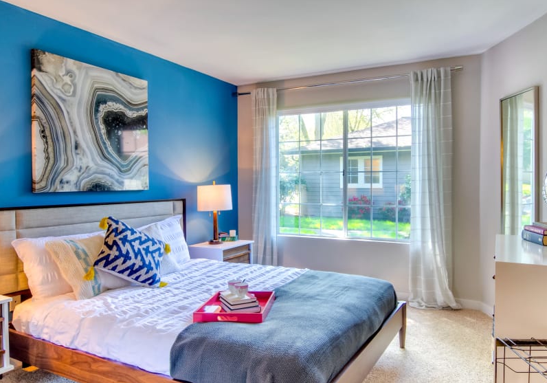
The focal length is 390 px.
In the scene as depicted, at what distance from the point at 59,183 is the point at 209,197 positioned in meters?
1.52

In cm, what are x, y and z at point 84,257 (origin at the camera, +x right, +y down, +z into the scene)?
(-132, 46, 277)

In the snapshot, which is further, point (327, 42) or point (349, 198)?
point (349, 198)

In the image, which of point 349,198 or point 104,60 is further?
point 349,198

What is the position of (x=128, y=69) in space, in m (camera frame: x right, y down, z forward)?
(-1.38, -1.17, 3.77)

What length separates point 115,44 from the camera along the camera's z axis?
364 cm

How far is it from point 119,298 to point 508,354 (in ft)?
7.44

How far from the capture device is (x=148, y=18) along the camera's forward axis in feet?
10.2

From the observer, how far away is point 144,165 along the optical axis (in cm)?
386

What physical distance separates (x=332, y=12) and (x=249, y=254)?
8.95 ft

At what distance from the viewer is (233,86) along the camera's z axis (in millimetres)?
5252

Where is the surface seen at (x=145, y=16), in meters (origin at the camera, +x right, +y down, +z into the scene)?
(-0.99, -1.36, 3.07)

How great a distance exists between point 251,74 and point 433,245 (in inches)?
114

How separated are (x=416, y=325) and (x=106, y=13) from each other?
372cm

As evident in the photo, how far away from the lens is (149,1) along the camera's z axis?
9.16 ft

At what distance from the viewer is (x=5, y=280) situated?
2.76 meters

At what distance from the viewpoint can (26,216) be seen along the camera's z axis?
9.46 feet

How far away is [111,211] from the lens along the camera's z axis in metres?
3.47

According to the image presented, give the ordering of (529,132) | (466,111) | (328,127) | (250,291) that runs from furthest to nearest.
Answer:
(328,127) > (466,111) > (529,132) > (250,291)

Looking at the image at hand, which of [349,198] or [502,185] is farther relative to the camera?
[349,198]

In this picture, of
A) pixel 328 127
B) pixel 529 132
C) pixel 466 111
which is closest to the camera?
pixel 529 132

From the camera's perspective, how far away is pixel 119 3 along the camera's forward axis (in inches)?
111

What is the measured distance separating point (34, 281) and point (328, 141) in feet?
11.0
